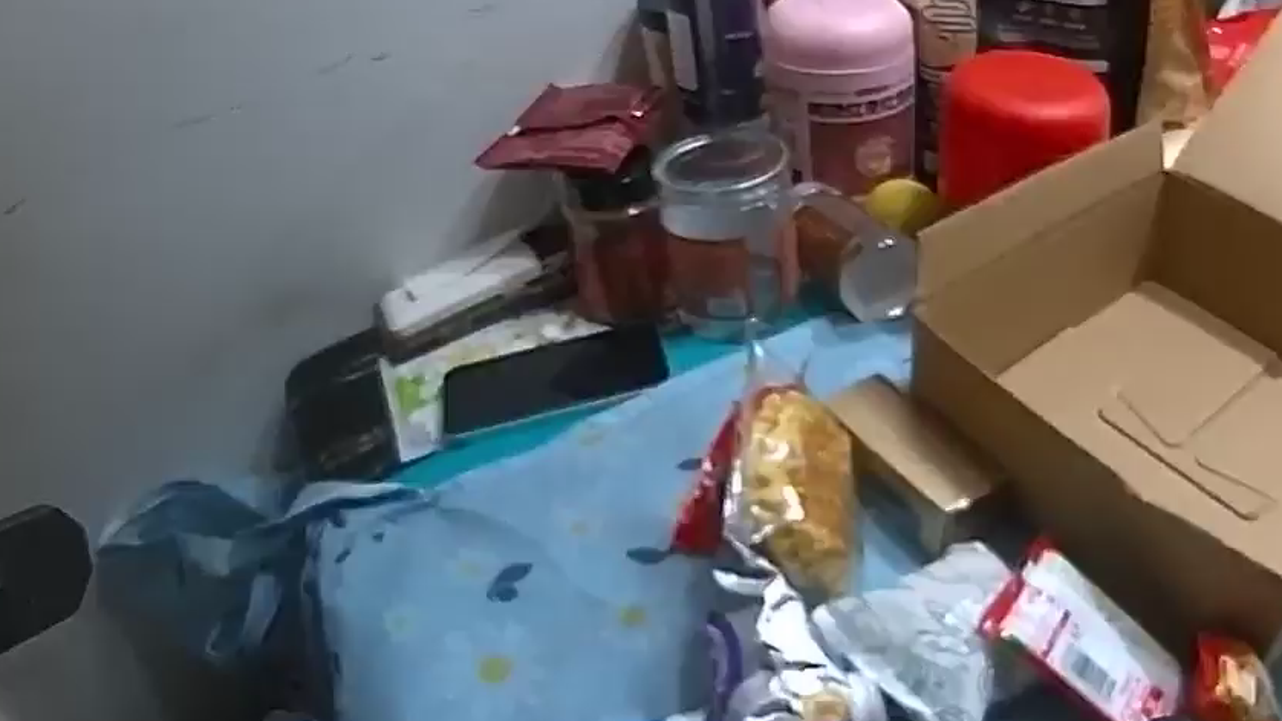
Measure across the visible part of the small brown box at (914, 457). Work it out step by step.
Real size: about 4.8 cm
Edge pixels: (876, 488), (949, 429)
Size in the image = sqrt((949 - 876)^2 + (488 - 429)^2) = 94 px
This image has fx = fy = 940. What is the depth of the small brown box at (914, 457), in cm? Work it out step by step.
Depth = focal length * real size / size in the image = 940 * 4.8 / 94 = 48.0 cm
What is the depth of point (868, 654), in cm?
37.8
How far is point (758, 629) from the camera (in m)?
0.365
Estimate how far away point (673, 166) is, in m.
0.559
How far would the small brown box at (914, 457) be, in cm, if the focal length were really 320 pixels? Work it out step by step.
Depth = focal length * real size / size in the image = 320 * 4.8 / 94 = 16.3 cm
